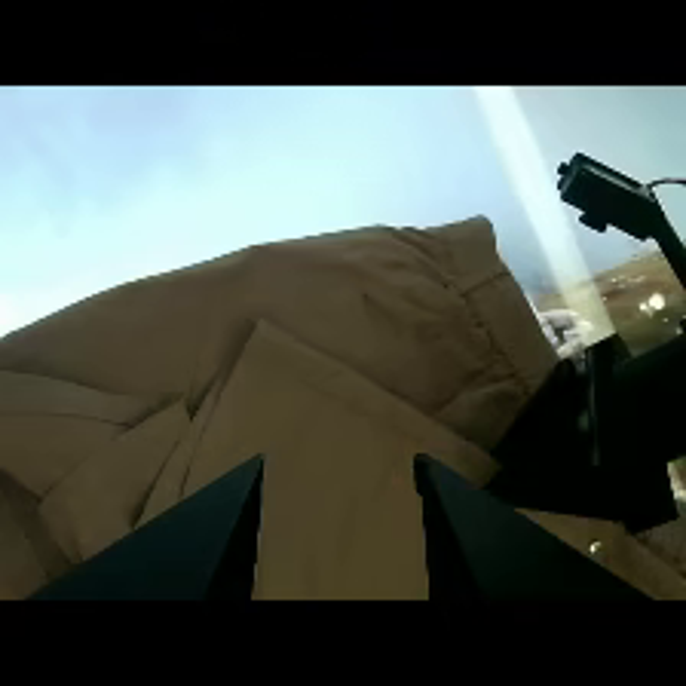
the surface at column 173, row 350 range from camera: 395 millimetres
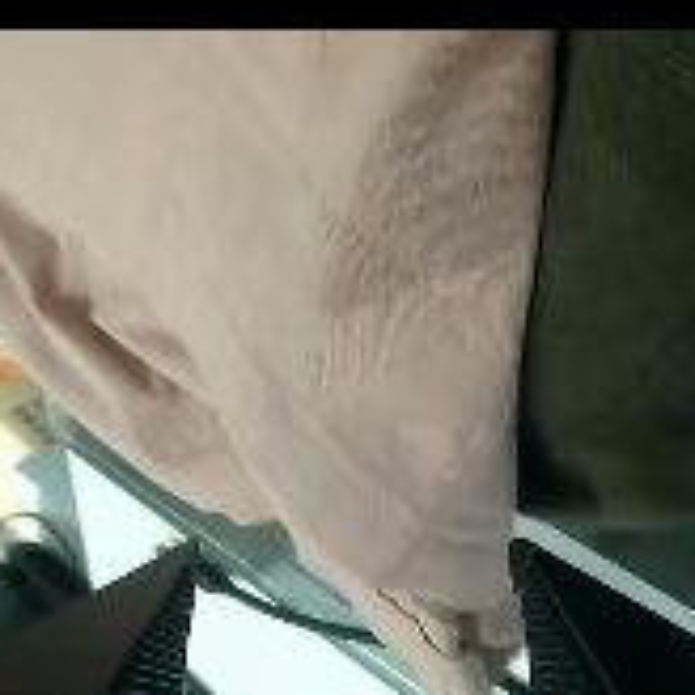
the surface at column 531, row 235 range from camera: 157 millimetres
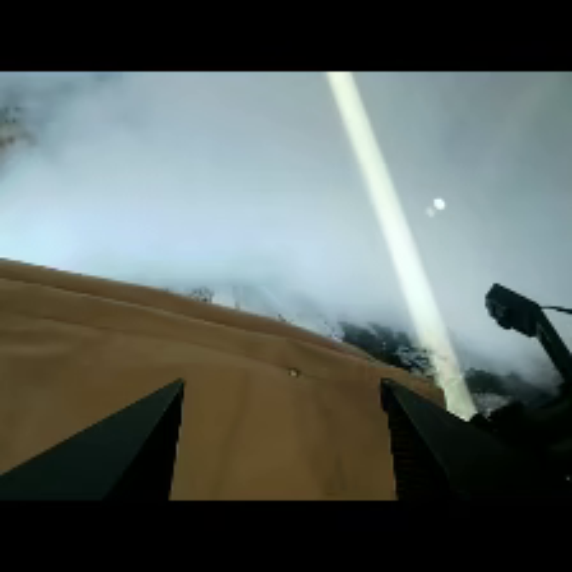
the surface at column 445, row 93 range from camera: 799 millimetres
